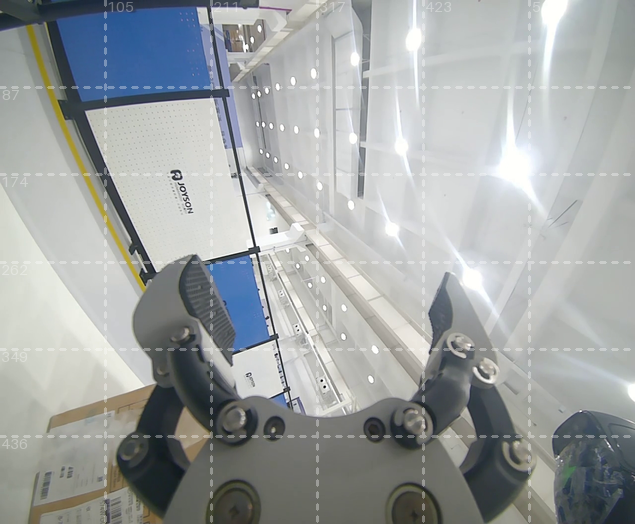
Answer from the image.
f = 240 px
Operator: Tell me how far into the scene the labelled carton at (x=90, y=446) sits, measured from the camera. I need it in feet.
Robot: 0.9
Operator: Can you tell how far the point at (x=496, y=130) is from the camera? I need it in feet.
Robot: 10.4
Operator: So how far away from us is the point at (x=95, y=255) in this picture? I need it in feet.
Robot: 5.4
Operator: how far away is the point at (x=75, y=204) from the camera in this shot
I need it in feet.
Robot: 5.0
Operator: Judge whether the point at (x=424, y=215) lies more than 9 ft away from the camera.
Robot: Yep
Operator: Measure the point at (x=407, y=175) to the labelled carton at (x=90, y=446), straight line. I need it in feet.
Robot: 17.1
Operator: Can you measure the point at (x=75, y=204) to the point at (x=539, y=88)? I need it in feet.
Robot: 15.5
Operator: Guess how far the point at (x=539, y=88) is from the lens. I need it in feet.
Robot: 8.4
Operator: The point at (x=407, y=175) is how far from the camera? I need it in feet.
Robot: 15.4
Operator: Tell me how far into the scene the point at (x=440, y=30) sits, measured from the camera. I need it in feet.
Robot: 10.4
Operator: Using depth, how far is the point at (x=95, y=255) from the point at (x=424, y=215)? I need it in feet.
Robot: 15.8
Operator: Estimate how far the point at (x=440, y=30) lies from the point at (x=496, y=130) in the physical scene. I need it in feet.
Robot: 5.5
